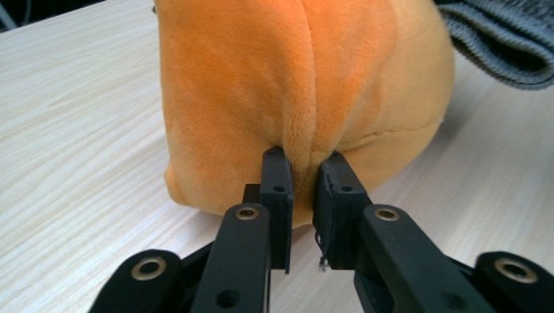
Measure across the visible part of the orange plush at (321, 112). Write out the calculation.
Physical size ≈ 10.6 cm
Opposite edges: (163, 112), (443, 112)
Size in the image = 443 - 163 = 280 px
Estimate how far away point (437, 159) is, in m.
0.182
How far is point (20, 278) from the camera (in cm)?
13.7
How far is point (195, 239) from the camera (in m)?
0.149
